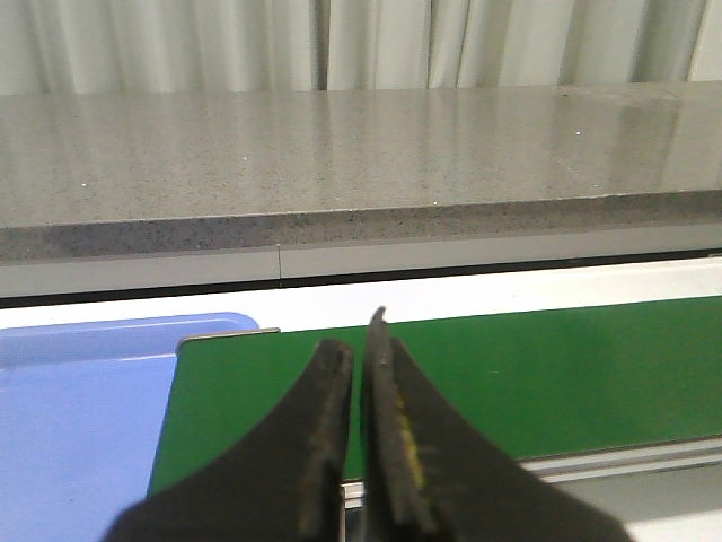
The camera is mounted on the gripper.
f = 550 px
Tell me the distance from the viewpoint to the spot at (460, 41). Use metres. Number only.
1.060
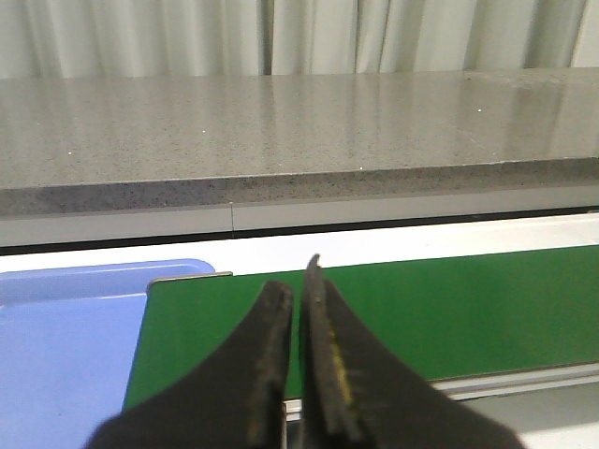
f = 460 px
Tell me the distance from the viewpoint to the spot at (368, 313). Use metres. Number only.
0.396
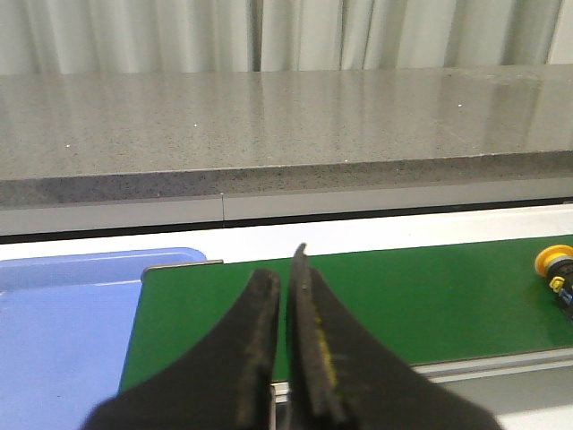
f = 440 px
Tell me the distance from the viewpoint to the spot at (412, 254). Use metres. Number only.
0.456
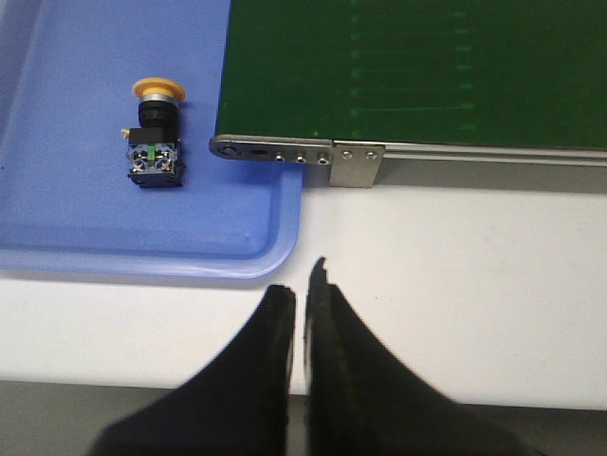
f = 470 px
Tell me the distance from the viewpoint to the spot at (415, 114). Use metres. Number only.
0.295
